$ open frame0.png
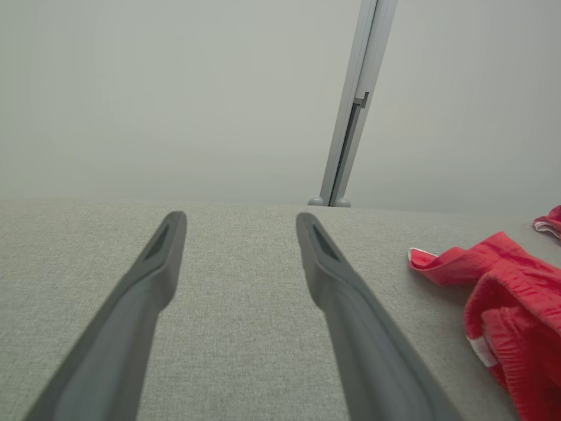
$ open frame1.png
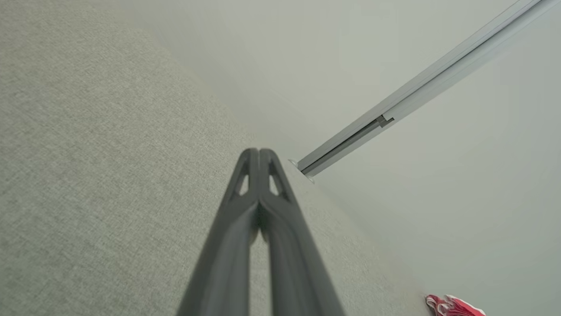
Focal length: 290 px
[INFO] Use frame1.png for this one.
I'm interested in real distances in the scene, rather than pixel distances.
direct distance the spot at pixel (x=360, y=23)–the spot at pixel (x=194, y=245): 581 mm.
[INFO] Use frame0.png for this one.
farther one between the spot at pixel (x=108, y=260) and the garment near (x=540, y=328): The spot at pixel (x=108, y=260).
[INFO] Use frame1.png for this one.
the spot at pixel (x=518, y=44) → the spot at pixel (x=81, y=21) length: 791 mm.
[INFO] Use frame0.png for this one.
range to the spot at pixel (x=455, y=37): 619 mm.
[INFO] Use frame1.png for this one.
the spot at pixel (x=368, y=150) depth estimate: 774 mm.
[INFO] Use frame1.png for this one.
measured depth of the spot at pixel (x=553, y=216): 812 mm.
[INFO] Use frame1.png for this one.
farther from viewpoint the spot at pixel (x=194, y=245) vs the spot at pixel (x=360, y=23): The spot at pixel (x=360, y=23).
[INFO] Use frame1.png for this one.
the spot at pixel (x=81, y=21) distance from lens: 288 mm.
